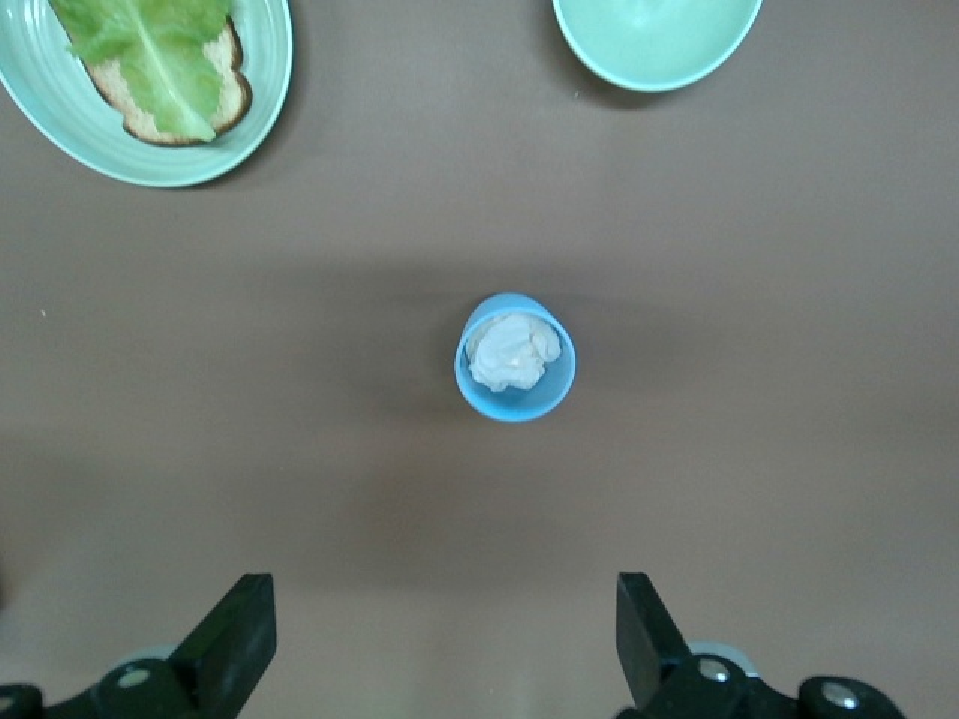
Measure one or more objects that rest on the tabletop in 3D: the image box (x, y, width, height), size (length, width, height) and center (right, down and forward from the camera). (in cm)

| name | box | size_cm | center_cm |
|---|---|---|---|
| blue cup | [454, 292, 123, 130] | [8.0, 7.8, 9.0] | [2.4, -0.8, 43.2] |

